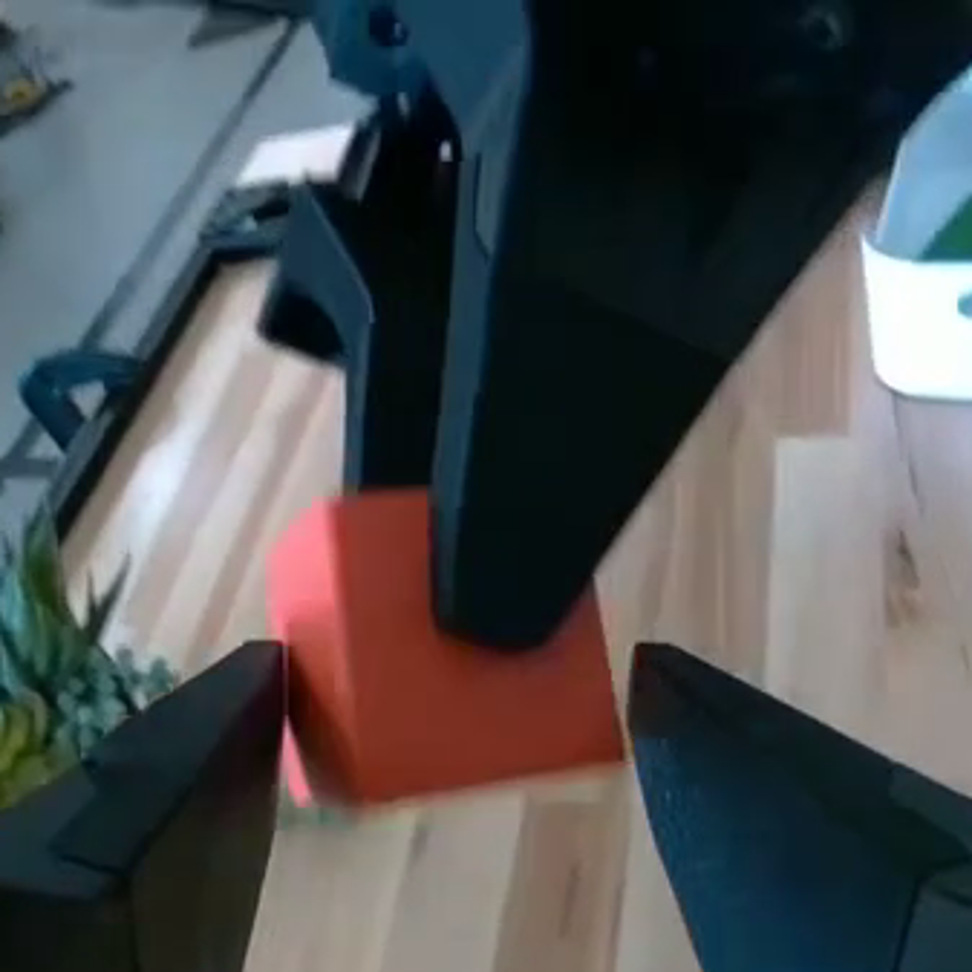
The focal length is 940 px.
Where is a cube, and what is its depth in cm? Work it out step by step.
Position in the image: (422, 693)
Endpoints: (410, 490), (459, 789)
Apparent span = √((459 - 410)² + (789 - 490)²) = 303 px
True span ≈ 3.1 cm
Depth = focal length × true span / apparent span = 940 × 3.1 / 303 = 9.6 cm
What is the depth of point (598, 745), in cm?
9.9
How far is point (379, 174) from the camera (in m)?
0.149
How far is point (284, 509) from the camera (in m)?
0.539
